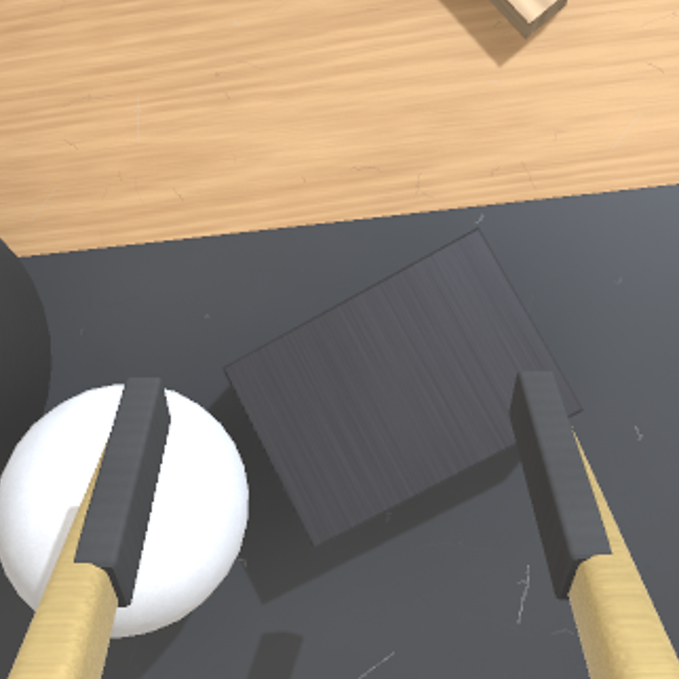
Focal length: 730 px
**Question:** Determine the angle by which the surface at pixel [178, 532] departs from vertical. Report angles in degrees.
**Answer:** 43

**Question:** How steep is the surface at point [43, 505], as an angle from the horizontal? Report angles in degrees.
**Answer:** 16

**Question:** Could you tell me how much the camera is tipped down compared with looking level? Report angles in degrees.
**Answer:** 82

